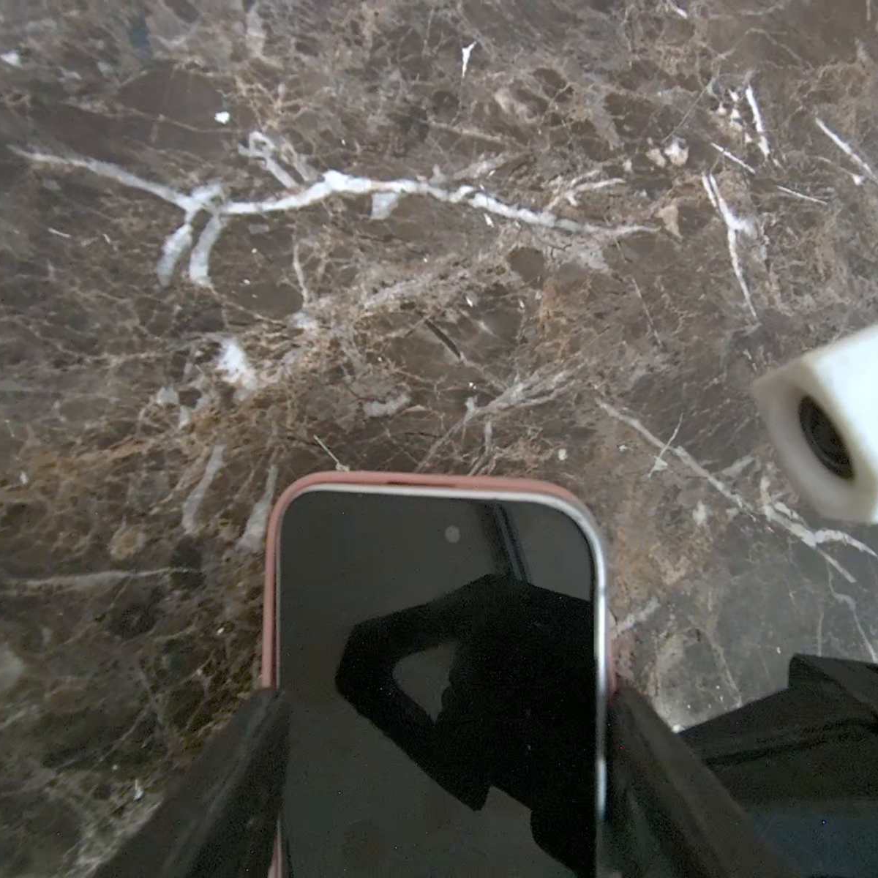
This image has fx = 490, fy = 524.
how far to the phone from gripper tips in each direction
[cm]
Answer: 0.0 centimetres left, 1.7 centimetres up and 0.2 centimetres forward
